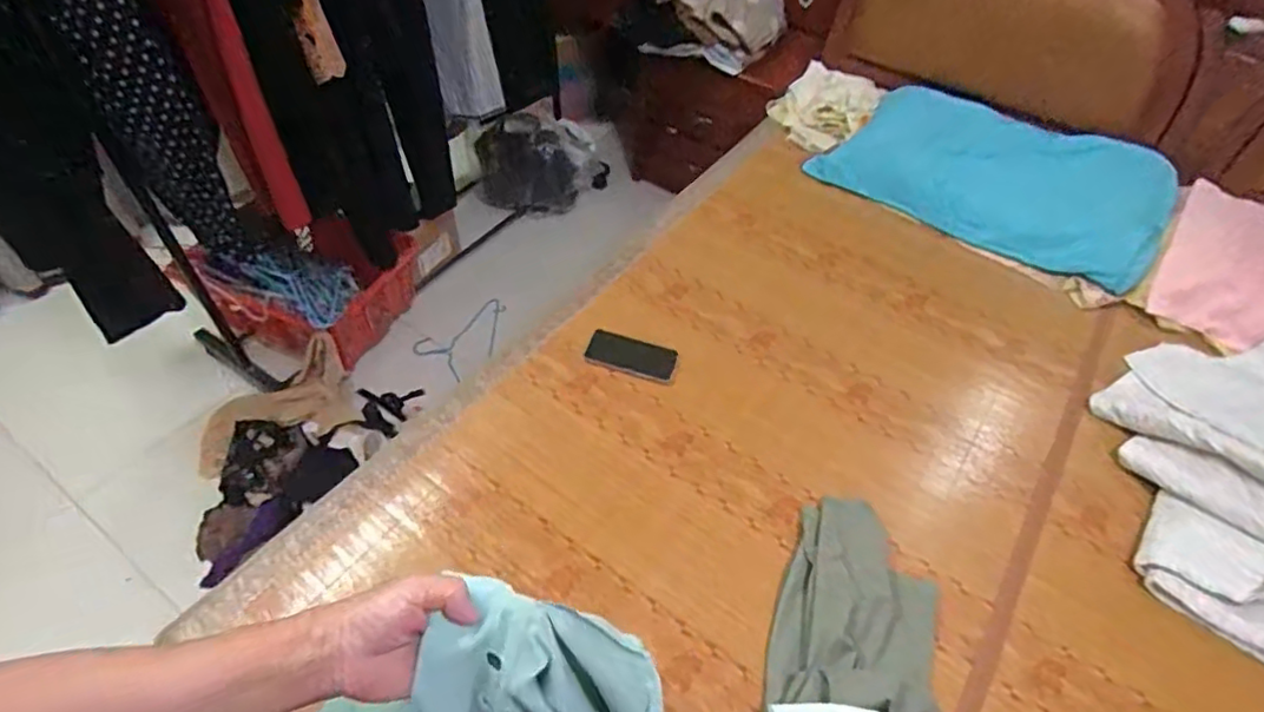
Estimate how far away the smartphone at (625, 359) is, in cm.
123.2
